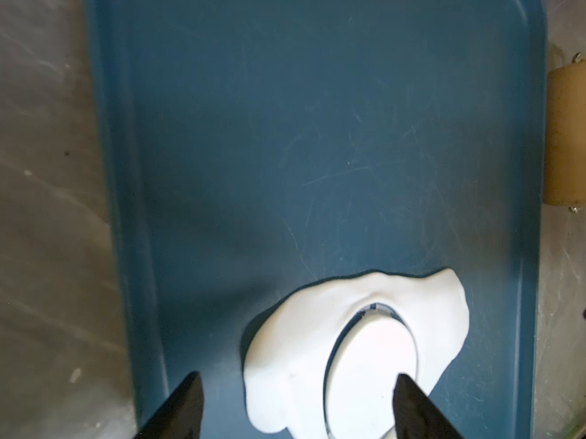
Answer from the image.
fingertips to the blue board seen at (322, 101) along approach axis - 8 cm
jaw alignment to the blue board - 1 cm right and 7 cm up
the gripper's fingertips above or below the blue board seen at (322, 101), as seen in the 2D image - below
